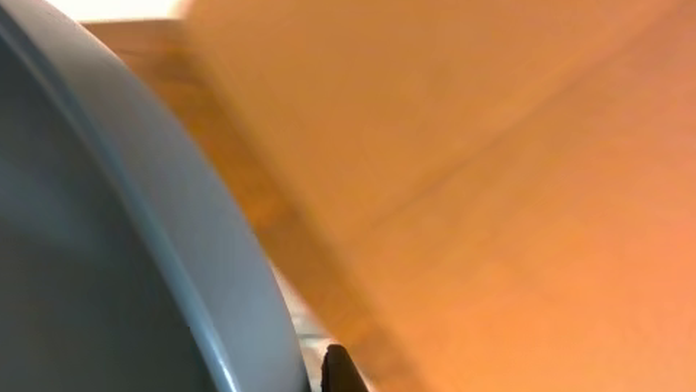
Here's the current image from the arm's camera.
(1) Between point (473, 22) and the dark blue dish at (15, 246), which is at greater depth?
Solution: point (473, 22)
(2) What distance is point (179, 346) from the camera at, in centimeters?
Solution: 11.0
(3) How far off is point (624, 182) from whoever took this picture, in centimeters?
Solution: 44.2
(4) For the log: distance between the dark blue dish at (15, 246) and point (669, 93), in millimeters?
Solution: 461
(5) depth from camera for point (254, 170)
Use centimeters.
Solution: 64.5
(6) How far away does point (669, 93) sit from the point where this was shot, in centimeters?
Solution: 40.6
